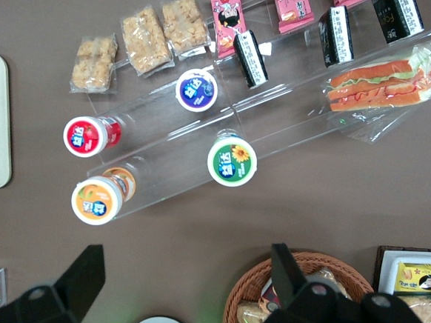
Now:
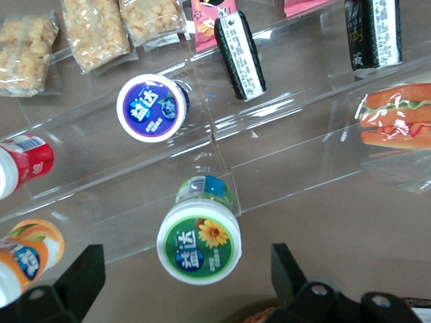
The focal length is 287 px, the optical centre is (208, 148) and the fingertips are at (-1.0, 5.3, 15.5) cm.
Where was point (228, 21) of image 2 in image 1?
[243, 36]
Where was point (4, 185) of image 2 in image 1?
[101, 142]
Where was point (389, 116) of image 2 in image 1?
[343, 90]
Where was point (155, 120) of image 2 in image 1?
[199, 97]
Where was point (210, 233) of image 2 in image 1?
[239, 153]
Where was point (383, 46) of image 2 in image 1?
[341, 49]
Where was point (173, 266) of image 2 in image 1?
[217, 174]
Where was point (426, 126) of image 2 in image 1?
[363, 93]
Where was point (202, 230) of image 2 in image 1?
[234, 152]
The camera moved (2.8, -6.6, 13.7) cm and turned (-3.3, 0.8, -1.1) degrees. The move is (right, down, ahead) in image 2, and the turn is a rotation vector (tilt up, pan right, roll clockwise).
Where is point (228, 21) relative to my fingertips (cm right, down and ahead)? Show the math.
Match in image 1: (243, 36)
Lens distortion: small
With the camera's turn undone = (243, 36) rotated by (3.3, -0.8, 1.1) degrees = (242, 17)
Disparity in x = 242 - 228 = 14 px
Pixels from centre = 242 - 208 = 34 px
Depth = (focal length · move right - pixels from centre · move ahead) / disparity = (287 · 2.8 - 34 · 13.7) / 14 = (803.6 - 465.8) / 14 = 337.8 / 14 = 24.1 cm
Right of the camera = (x - centre x) · depth / focal length = (228 - 208) · 24.1 / 287 = 1.7 cm
Down from the camera = (y - centre y) · depth / focal length = (21 - 148) · 24.1 / 287 = -10.7 cm
From the fingertips = (right, down, depth) - fingertips = (1.7, -10.7, 24.1) - (-1.0, 5.3, 15.5) = (2.7, -16.0, 8.6) cm
If I closed now, would that point be between the fingertips? no
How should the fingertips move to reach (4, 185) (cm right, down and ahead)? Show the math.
Match in image 1: (101, 142)
Lens distortion: small
With the camera's turn undone = (101, 142) rotated by (3.3, -0.8, 1.1) degrees = (96, 123)
Disparity in x = 96 - 4 = 92 px
Pixels from centre = 96 - 208 = -112 px
Depth = (focal length · move right - pixels from centre · move ahead) / disparity = (287 · 2.8 - (-112) · 13.7) / 92 = (803.6 - (-1534.4)) / 92 = 2338 / 92 = 25.4 cm
Right of the camera ≈ -18.3 cm
Down from the camera ≈ 3.3 cm
From the fingertips = (right, down, depth) - fingertips = (-18.3, 3.3, 25.4) - (-1.0, 5.3, 15.5) = (-17.3, -2.0, 9.9) cm
If I closed now, would that point be between the fingertips? no
